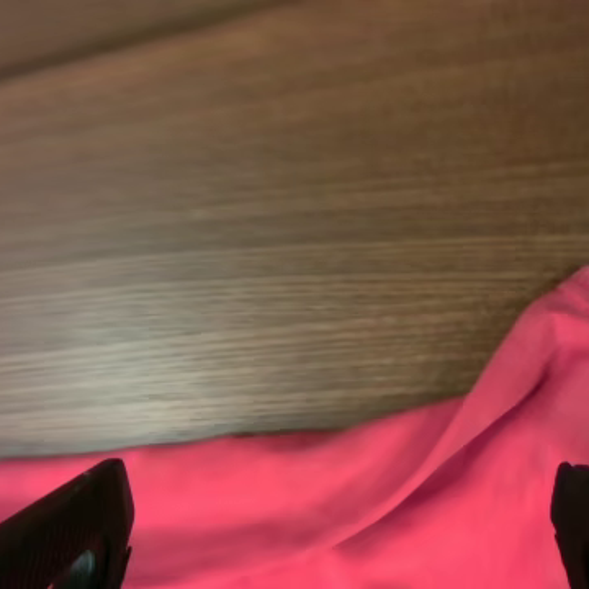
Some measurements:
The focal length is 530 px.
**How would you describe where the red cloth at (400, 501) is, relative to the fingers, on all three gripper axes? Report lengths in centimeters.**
You'd move 1.7cm to the right, 8.1cm down and 7.5cm forward.

